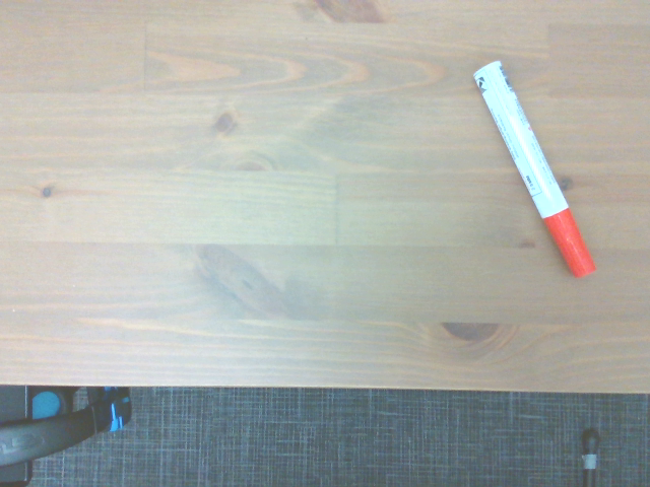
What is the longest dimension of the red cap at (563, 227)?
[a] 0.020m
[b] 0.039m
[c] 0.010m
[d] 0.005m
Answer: b
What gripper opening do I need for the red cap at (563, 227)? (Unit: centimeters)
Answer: 1.3cm
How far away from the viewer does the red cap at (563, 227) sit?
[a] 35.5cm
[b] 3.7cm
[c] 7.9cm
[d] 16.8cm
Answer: a
